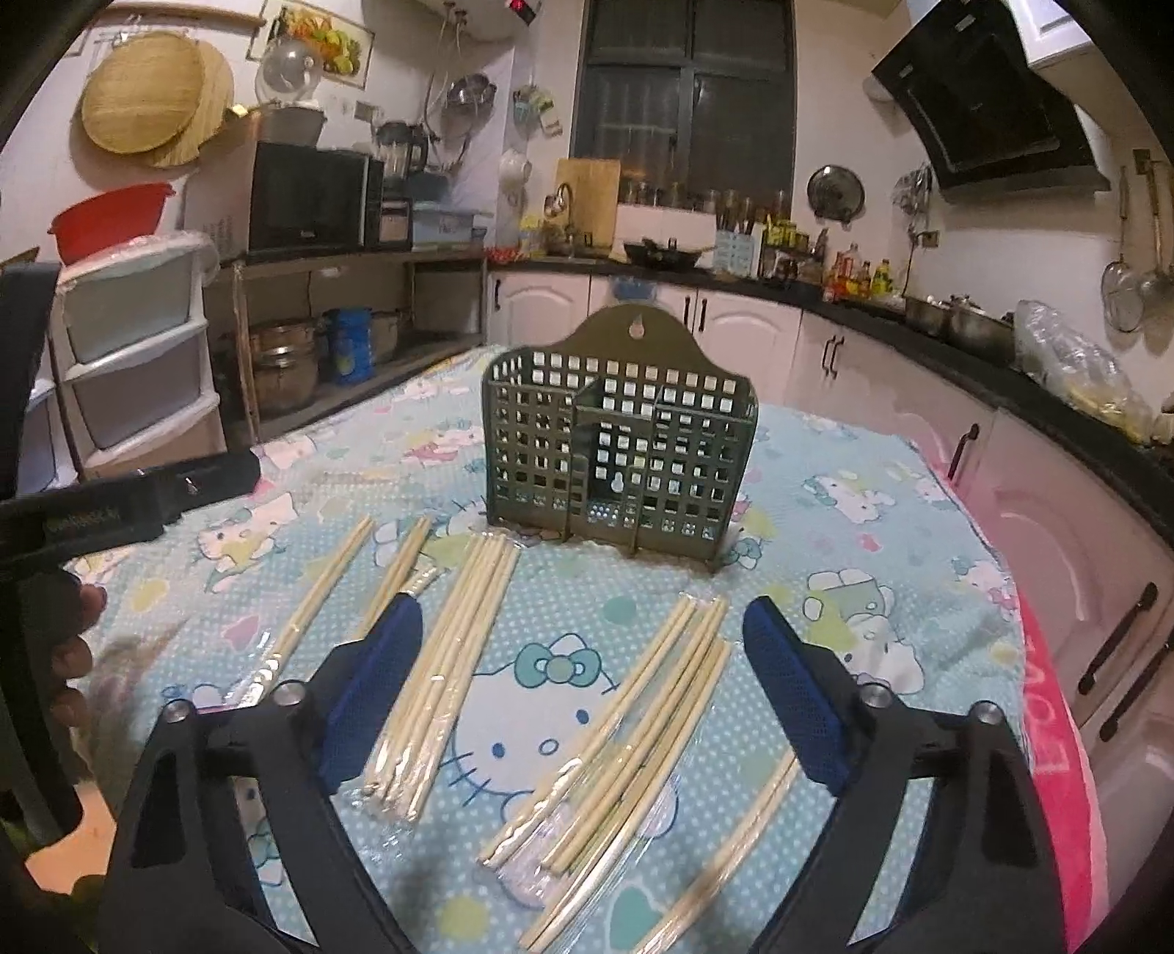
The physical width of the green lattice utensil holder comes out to 6.9 inches.
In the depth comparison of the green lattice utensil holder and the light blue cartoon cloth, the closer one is the green lattice utensil holder.
